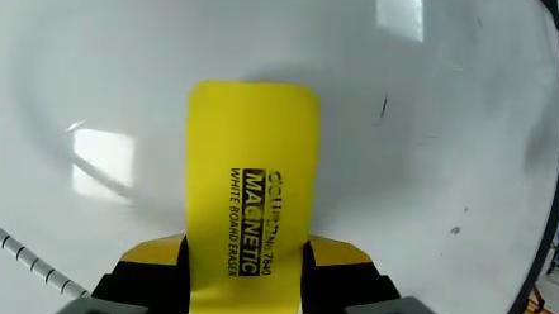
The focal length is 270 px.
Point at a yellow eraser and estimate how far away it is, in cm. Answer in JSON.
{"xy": [252, 137], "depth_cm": 9.5}
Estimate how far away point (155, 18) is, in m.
0.149
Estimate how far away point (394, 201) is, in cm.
16.3
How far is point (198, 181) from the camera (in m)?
0.093
